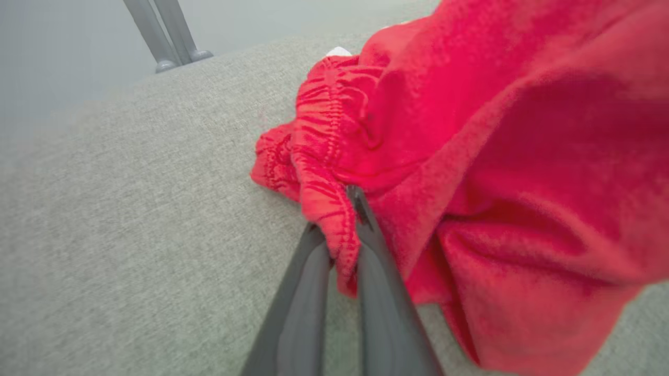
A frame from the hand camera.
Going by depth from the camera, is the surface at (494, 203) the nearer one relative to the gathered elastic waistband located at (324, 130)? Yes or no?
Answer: yes
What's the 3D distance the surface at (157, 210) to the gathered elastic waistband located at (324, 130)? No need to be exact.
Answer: About 9 centimetres apart.
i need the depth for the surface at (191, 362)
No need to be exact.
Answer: Close to 9 centimetres.
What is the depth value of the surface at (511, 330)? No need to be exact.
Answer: Depth: 8 centimetres.
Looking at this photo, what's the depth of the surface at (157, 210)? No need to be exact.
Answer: It's about 13 centimetres away.
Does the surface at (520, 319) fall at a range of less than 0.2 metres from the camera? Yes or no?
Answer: yes
